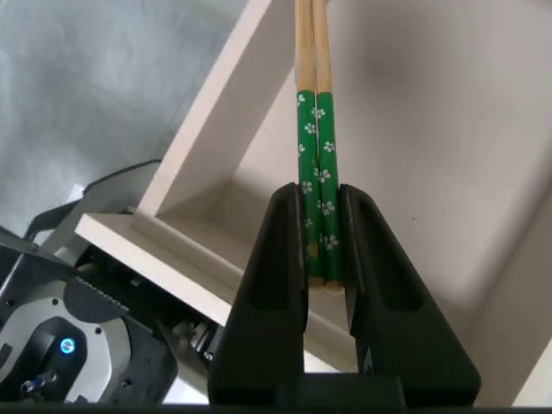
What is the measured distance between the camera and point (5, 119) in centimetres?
98.3

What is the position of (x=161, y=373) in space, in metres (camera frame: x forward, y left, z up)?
(0.369, 0.111, -0.161)

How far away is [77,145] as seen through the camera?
93.3 cm

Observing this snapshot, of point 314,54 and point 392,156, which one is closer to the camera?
point 314,54

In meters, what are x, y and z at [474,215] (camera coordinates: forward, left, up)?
(0.428, -0.232, -0.010)

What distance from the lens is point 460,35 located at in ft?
1.38

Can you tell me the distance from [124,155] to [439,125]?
2.362ft

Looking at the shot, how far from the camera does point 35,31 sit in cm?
95.6

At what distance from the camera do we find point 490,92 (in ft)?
1.37

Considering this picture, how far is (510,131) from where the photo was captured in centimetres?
41.5

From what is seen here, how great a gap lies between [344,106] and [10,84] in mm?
928

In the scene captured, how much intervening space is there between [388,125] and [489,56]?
13.3 centimetres

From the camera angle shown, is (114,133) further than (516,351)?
Yes

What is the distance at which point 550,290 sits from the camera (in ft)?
1.01

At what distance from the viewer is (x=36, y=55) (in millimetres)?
956

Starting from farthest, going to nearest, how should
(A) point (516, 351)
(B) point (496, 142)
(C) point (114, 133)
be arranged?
(C) point (114, 133), (B) point (496, 142), (A) point (516, 351)

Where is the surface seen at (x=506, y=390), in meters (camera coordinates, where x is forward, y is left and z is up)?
(0.297, -0.189, -0.150)

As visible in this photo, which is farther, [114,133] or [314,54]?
[114,133]

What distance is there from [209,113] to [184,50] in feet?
2.04

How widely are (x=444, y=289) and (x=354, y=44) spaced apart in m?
0.31

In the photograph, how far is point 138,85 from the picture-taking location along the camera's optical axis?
896 millimetres

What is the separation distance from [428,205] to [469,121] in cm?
10.9

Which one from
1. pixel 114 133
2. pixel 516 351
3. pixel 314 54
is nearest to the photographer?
pixel 314 54
